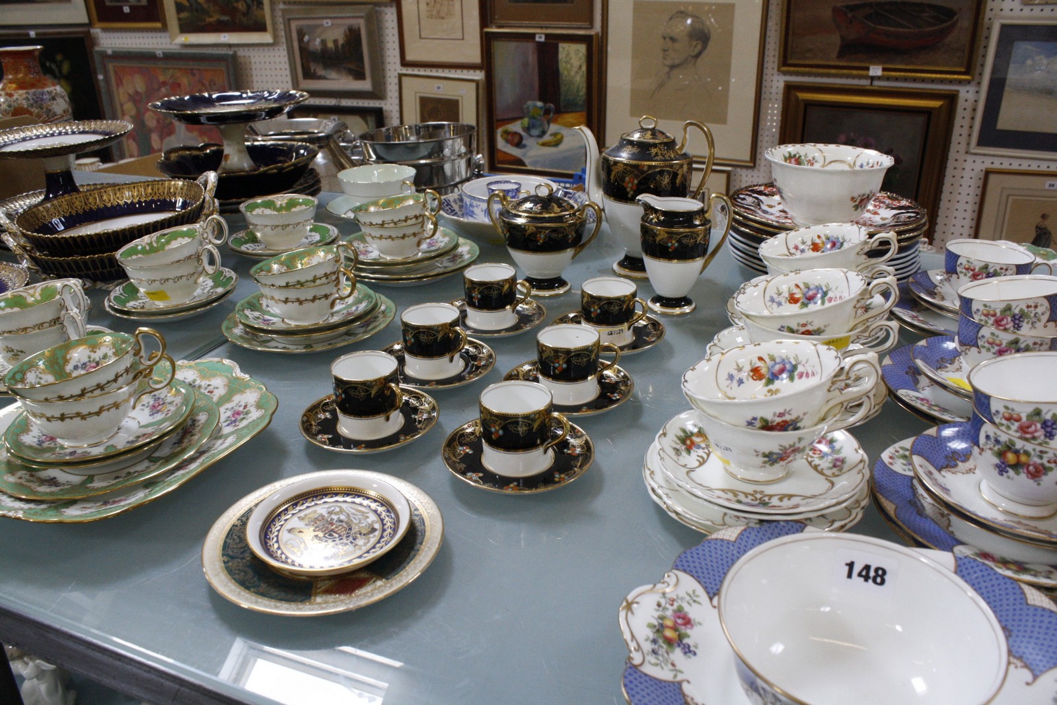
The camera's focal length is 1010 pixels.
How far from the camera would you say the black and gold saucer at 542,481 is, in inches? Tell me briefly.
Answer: Close to 33.7 inches.
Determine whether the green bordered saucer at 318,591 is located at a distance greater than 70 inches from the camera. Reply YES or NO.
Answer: NO.
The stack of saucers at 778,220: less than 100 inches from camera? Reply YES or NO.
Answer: YES.
